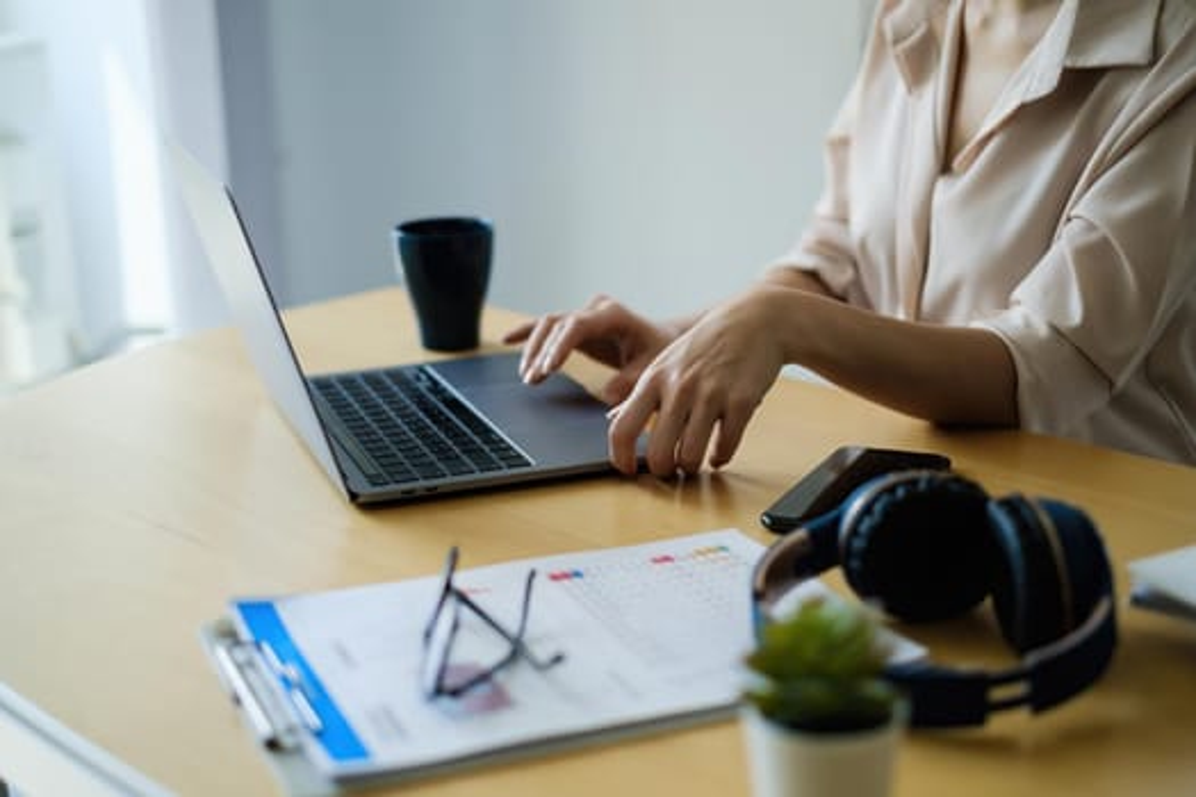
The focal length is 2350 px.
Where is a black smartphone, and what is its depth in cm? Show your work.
Pixel: (841, 481)
Endpoints: (762, 515), (939, 454)
Apparent size = sqrt((939 - 762)^2 + (515 - 454)^2) = 187 px
Actual size: about 10.4 cm
Distance = focal length * actual size / apparent size = 2350 * 10.4 / 187 = 130.7 cm
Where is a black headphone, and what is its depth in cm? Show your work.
Pixel: (953, 577)
Endpoints: (793, 531), (1112, 636)
Apparent size = sqrt((1112 - 793)^2 + (636 - 531)^2) = 336 px
Actual size: about 15.9 cm
Distance = focal length * actual size / apparent size = 2350 * 15.9 / 336 = 111.2 cm
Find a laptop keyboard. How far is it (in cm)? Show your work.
Pixel: (413, 426)
Endpoints: (310, 381), (525, 465)
Apparent size = sqrt((525 - 310)^2 + (465 - 381)^2) = 231 px
Actual size: about 14.3 cm
Distance = focal length * actual size / apparent size = 2350 * 14.3 / 231 = 145.5 cm
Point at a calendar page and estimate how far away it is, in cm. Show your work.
Pixel: (575, 611)
Endpoints: (292, 684), (748, 615)
Apparent size = sqrt((748 - 292)^2 + (684 - 615)^2) = 461 px
Actual size: about 21.9 cm
Distance = focal length * actual size / apparent size = 2350 * 21.9 / 461 = 111.6 cm
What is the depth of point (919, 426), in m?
1.471
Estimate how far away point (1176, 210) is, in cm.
149.7
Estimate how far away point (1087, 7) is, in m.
1.564
